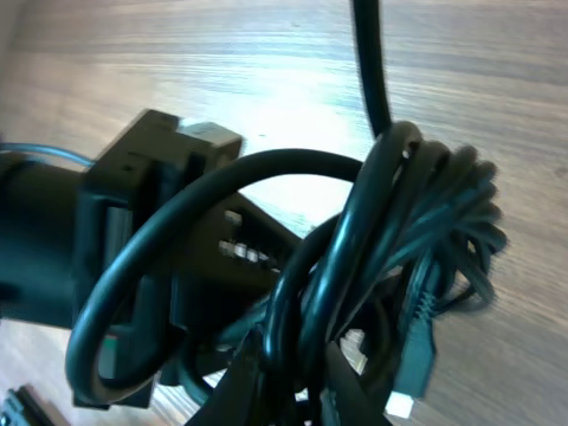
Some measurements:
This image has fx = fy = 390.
the surface at (301, 85) or the surface at (58, 339) in front = The surface at (301, 85).
range offset the surface at (34, 25) behind the surface at (14, 298) = 57.1 centimeters.
range to the surface at (210, 347) = 13.4 centimeters.
the surface at (57, 122)/the surface at (503, 78) closer to camera = The surface at (503, 78).
est. distance the surface at (210, 347) to the surface at (301, 85) = 28.3 centimeters.
true distance the surface at (58, 339) to the surface at (57, 122) = 32.0 centimeters.
